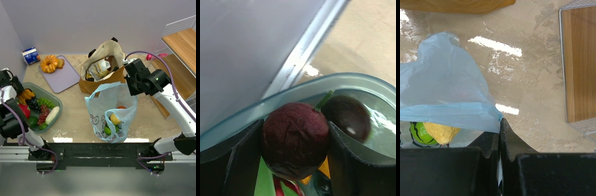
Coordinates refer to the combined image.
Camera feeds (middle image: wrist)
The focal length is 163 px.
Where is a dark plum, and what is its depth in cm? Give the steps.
Pixel: (292, 149)
Endpoints: (291, 180), (298, 102)
Apparent size = sqrt((298 - 291)**2 + (180 - 102)**2) = 78 px
Physical size ~ 5.7 cm
Depth = focal length * physical size / apparent size = 163 * 5.7 / 78 = 11.9 cm
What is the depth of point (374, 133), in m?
0.23
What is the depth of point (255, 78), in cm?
18.6
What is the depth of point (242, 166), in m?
0.09
